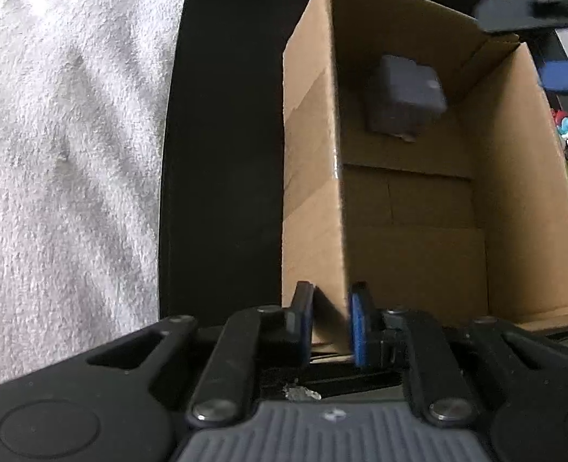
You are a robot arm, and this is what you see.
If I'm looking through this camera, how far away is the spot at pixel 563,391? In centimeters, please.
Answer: It's 4.9 cm away.
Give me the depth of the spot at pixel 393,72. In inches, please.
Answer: That's 8.0 in.
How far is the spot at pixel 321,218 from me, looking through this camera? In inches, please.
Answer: About 5.9 in.
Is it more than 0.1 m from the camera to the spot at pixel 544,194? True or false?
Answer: true
